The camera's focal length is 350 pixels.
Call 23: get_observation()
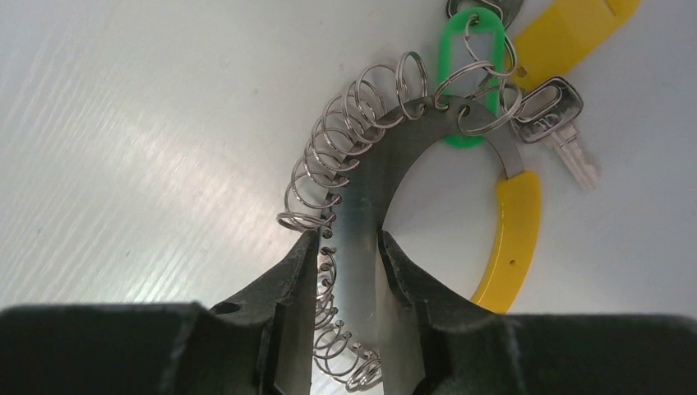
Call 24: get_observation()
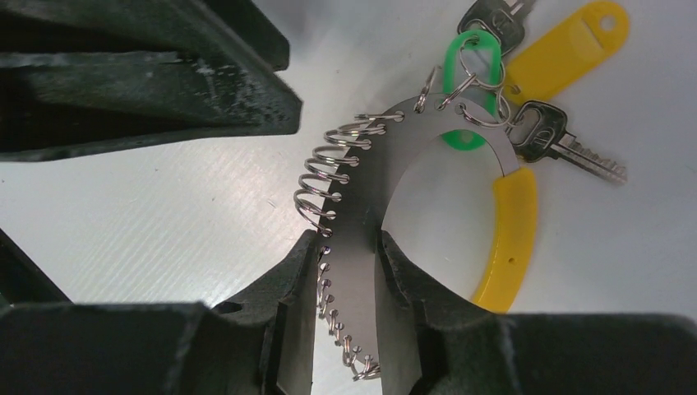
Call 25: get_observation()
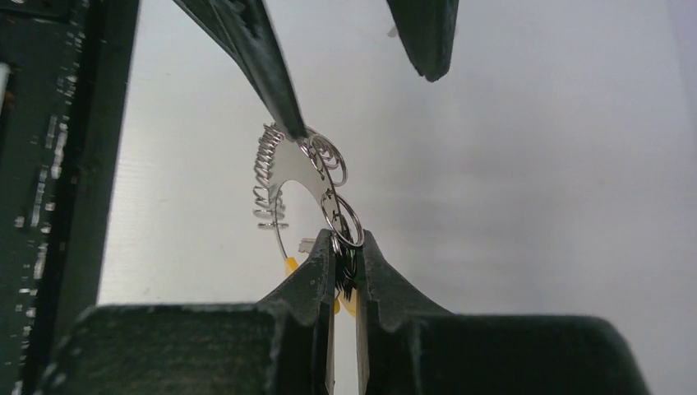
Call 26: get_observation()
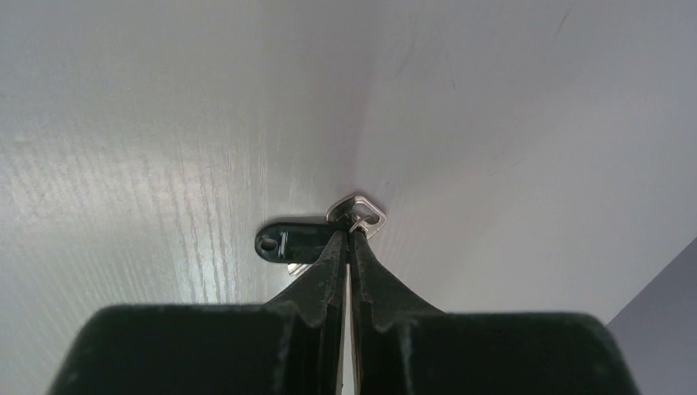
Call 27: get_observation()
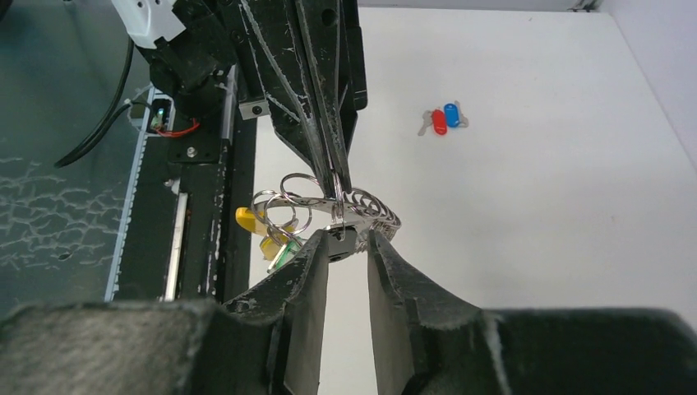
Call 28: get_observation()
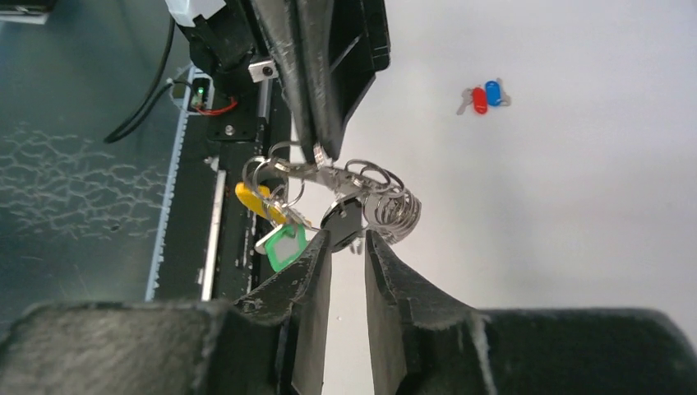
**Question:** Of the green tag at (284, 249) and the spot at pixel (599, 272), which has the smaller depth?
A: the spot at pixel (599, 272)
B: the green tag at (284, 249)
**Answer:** B

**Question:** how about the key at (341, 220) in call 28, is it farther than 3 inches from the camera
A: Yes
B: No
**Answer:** A

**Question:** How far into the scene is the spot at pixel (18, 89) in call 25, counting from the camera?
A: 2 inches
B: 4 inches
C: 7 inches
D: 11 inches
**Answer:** D

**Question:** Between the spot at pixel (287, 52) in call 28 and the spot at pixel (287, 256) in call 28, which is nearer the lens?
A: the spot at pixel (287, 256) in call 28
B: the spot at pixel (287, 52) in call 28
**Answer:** B

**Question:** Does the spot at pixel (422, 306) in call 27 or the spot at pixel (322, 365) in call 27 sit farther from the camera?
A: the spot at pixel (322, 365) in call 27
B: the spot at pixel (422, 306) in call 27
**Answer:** A

